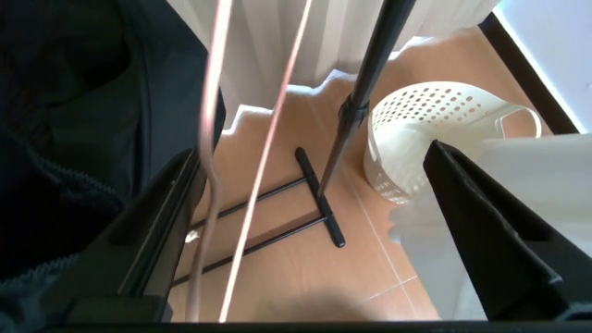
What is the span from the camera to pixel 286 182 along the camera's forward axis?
1.225 meters

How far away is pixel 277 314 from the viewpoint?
43.18 inches

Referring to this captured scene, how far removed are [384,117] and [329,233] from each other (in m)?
0.478

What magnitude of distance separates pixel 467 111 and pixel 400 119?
23.8cm

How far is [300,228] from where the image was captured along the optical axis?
3.799ft

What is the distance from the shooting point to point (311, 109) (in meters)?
1.305

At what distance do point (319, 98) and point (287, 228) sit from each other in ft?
1.869

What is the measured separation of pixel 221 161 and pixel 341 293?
2.287ft

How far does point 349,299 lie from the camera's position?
1.097 metres

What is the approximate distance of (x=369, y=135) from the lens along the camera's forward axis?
0.892 metres

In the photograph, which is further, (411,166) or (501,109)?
(411,166)

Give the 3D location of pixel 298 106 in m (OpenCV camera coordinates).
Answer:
(0.022, -0.261, 1.310)

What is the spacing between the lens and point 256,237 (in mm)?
1174

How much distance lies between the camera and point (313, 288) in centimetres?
111.6

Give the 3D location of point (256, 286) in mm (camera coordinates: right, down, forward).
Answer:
(-136, 445, 1126)

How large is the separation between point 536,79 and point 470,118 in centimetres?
44.4

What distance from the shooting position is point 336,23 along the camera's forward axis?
93.8cm

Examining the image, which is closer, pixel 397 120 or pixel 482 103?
pixel 482 103

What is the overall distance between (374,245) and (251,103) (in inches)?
28.62

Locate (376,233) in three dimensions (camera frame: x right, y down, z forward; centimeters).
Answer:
(32.1, 25.5, 115.9)

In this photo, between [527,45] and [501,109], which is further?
[527,45]
